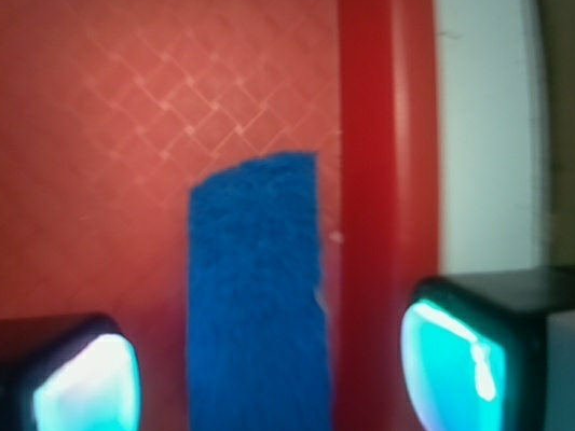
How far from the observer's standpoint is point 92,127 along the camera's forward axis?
2.75 inches

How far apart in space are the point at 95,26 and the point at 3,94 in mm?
23

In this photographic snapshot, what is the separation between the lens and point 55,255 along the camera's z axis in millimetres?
70

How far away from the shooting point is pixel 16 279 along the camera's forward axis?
6.8cm

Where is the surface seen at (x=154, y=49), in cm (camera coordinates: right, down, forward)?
(-2.8, -3.5, 7.2)

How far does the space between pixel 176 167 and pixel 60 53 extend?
33 millimetres

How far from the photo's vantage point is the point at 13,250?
6.8 centimetres

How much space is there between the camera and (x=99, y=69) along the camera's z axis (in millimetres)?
70

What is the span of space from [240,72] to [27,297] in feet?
0.216

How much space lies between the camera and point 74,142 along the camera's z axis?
69 millimetres

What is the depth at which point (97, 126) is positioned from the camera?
0.070 m

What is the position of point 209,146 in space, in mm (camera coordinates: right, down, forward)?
(-17, -15, 76)

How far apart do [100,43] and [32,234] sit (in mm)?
42

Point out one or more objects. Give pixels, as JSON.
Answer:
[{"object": "blue sponge", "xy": [258, 311]}]

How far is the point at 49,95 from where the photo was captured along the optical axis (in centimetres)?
6.8
